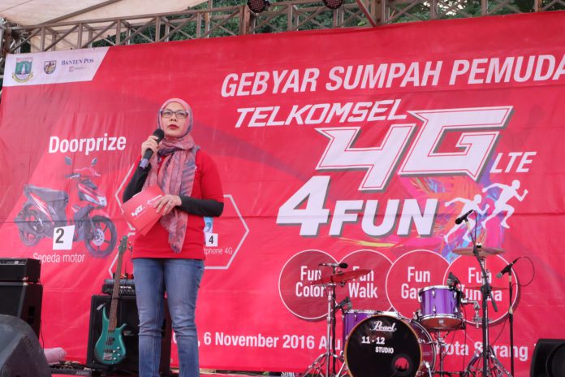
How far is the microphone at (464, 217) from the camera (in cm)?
595.0
